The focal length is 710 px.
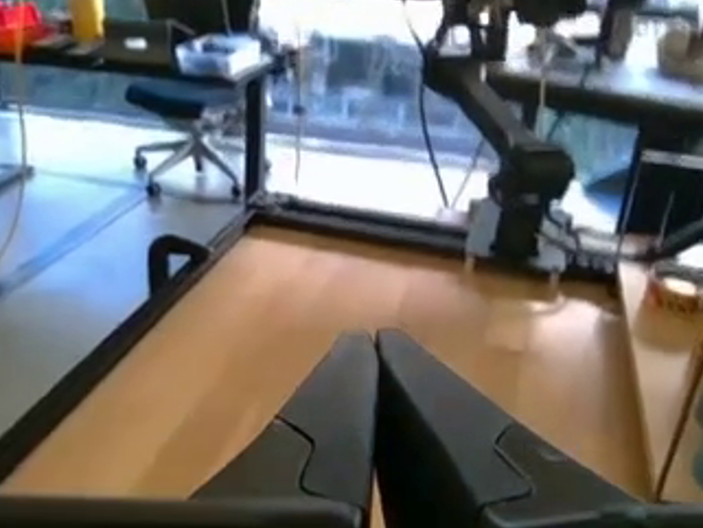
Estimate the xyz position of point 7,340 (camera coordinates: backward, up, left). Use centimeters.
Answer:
(-216.8, -24.2, 108.5)

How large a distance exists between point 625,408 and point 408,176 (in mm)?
2767

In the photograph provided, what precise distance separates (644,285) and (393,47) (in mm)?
2867

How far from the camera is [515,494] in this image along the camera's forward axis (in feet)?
0.200

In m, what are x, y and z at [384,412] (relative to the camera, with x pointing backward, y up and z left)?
(-0.087, -0.018, -0.004)

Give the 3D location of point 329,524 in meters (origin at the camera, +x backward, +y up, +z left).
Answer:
(-0.035, -0.013, 0.001)

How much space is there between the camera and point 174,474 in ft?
1.897

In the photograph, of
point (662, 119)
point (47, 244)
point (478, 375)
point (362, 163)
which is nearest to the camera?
point (478, 375)

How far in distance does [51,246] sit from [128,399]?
232.9cm

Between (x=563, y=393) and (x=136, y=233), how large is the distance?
2479 millimetres

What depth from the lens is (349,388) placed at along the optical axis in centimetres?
8.3

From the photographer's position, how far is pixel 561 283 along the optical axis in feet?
3.014

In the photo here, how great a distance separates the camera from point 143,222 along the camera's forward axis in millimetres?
3008

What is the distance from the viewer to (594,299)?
35.01 inches

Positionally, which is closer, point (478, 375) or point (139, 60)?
point (478, 375)

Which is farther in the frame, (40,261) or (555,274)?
(40,261)

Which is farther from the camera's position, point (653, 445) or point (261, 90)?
point (261, 90)

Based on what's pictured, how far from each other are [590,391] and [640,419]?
0.089 meters

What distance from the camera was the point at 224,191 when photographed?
11.119 feet

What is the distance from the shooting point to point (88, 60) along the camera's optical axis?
2.225m

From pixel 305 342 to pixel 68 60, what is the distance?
1.881m

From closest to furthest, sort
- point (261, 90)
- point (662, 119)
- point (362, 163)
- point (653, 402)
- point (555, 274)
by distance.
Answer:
point (653, 402) → point (555, 274) → point (662, 119) → point (261, 90) → point (362, 163)

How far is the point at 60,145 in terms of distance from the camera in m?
3.633
